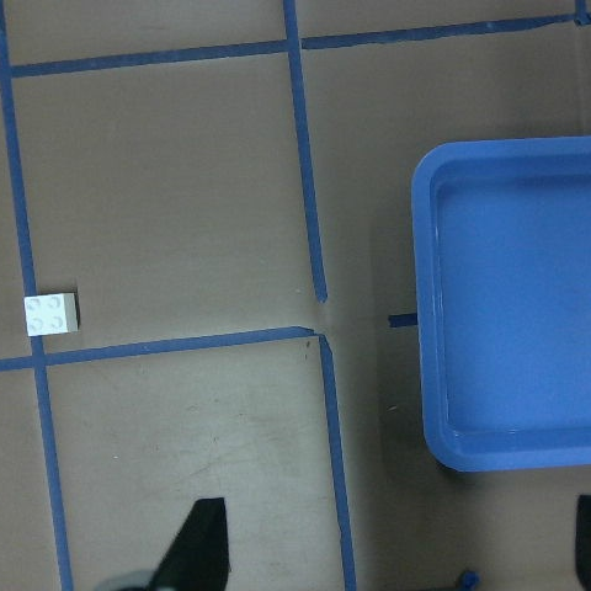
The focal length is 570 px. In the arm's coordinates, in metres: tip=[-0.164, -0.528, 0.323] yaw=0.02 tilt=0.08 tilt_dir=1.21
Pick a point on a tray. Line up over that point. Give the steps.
Tray: at (421, 308)
Going straight down, the gripper lands at: (363, 353)
Error right in the image: about 0.046 m
Error up in the image: about 0.040 m
Image right, in the arm's axes = (cos(yaw), sin(yaw)) = (cos(0.02), sin(0.02)) = (1.000, 0.020)
Image up, in the arm's axes = (-sin(yaw), cos(yaw)) = (-0.020, 1.000)
Move = error right * image right + error up * image up = 0.046 * (1.000, 0.020) + 0.040 * (-0.020, 1.000) = (0.045, 0.041) m
Target = tip + move = (-0.164, -0.528) + (0.045, 0.041) = (-0.119, -0.487) m
Distance to move = sqrt(0.045^2 + 0.041^2) = 0.061 m
Lined up already (within 0.02 m)? 0.061 >= 0.02, so no
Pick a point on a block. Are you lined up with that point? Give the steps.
Block: at (52, 314)
Going straight down, the gripper lands at: (363, 353)
Error right in the image: about -0.259 m
Error up in the image: about 0.037 m
Image right, in the arm's axes = (cos(yaw), sin(yaw)) = (cos(0.02), sin(0.02)) = (1.000, 0.020)
Image up, in the arm's axes = (-sin(yaw), cos(yaw)) = (-0.020, 1.000)
Move = error right * image right + error up * image up = -0.259 * (1.000, 0.020) + 0.037 * (-0.020, 1.000) = (-0.260, 0.032) m
Target = tip + move = (-0.164, -0.528) + (-0.260, 0.032) = (-0.424, -0.496) m
Distance to move = sqrt((-0.260)^2 + 0.032^2) = 0.262 m
Lined up (within 0.02 m)? 0.262 >= 0.02, so no
